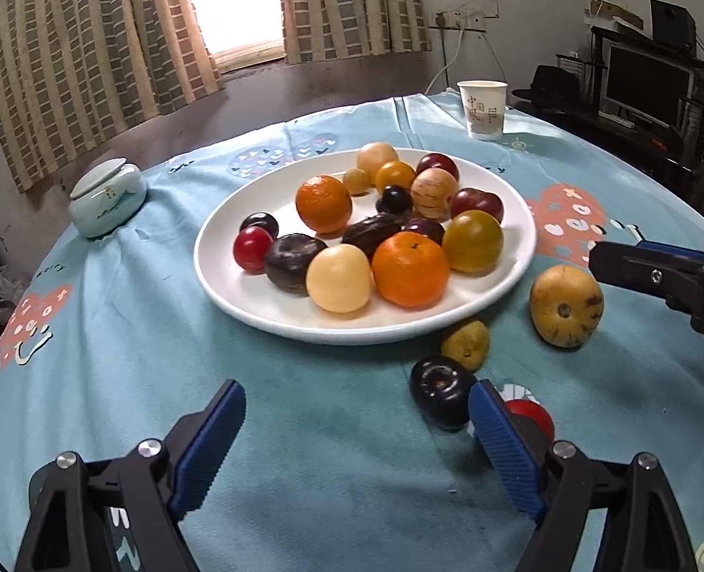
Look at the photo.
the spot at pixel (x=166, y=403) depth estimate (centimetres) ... 16.7
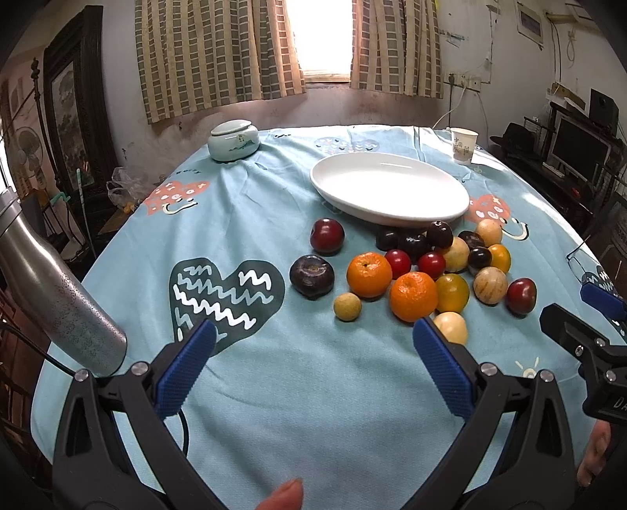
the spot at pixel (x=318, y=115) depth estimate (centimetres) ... 108.7
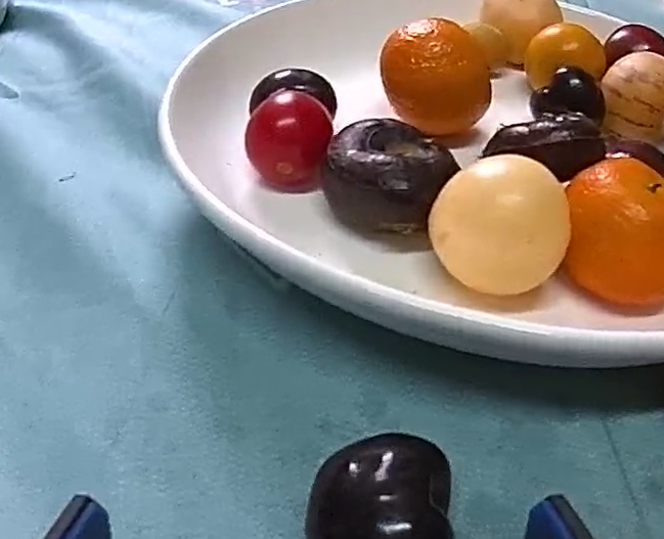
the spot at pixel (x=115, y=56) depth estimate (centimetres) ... 32.6
